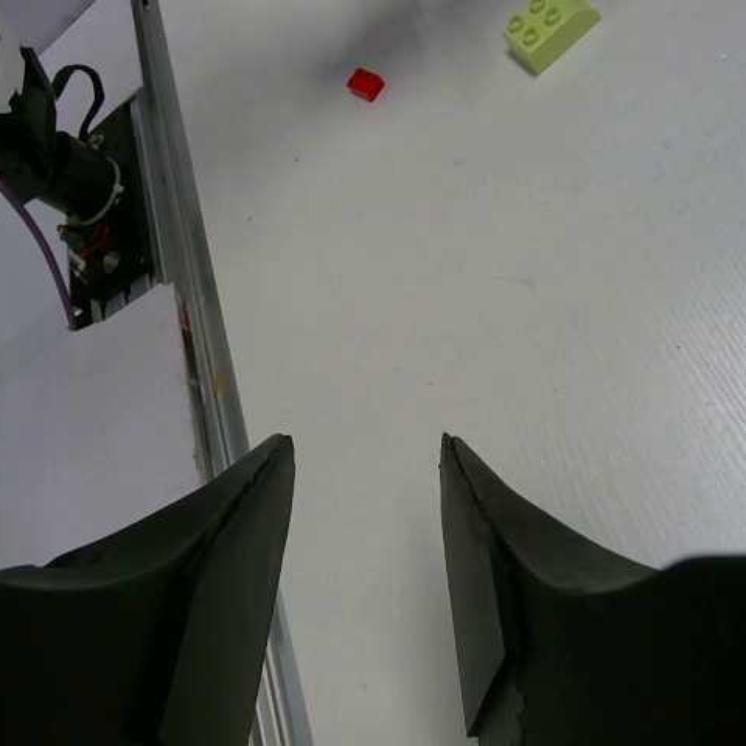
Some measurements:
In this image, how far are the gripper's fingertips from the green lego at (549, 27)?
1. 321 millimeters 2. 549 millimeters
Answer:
1
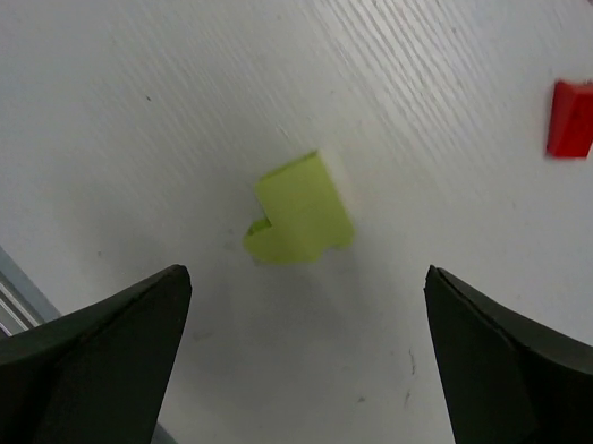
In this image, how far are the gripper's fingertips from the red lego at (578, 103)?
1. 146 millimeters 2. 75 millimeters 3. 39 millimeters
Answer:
1
